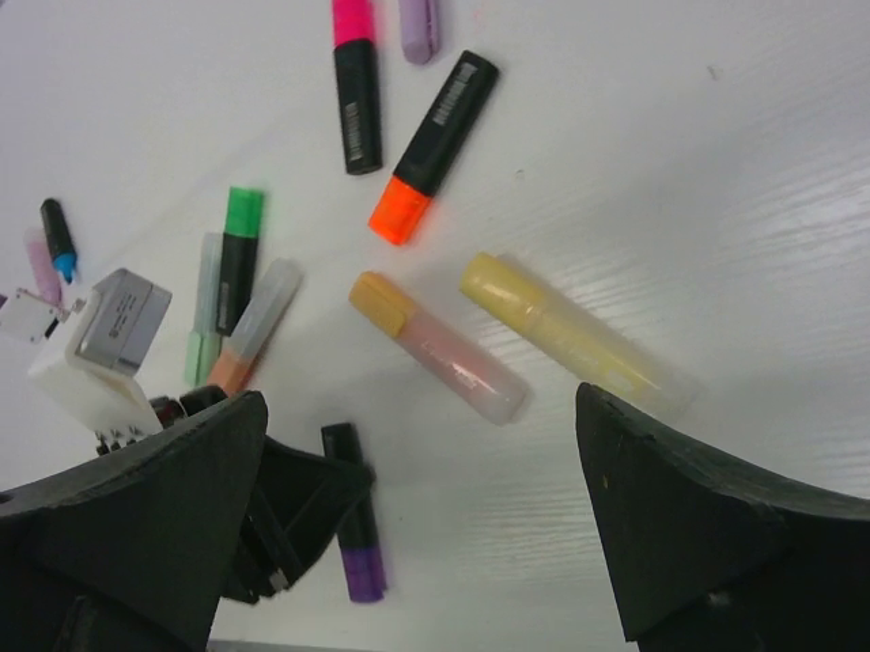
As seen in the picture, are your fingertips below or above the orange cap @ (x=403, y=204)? below
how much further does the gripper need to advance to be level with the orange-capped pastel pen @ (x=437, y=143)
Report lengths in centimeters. 17 cm
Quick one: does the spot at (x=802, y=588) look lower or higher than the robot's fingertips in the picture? lower
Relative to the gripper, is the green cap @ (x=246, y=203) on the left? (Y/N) Y
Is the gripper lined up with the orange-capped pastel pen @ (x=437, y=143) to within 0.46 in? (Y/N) N
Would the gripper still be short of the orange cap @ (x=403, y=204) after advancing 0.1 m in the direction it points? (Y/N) Y
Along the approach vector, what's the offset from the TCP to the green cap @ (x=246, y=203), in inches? 9 in
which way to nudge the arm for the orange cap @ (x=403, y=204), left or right left
